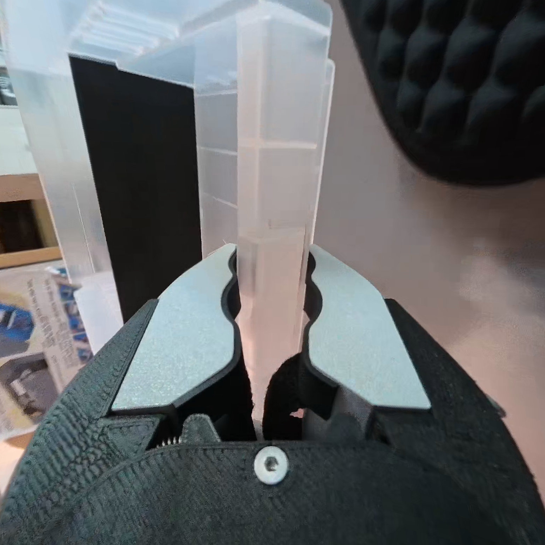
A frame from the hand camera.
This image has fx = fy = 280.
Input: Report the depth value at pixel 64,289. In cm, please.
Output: Approximately 47.0 cm.
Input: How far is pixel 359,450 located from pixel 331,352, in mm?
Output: Approximately 26 mm.
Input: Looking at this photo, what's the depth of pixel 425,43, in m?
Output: Approximately 0.100 m.
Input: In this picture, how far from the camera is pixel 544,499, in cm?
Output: Approximately 11.8 cm.
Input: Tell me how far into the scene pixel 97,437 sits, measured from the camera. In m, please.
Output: Approximately 0.058 m.
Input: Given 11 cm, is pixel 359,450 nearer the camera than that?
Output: Yes.
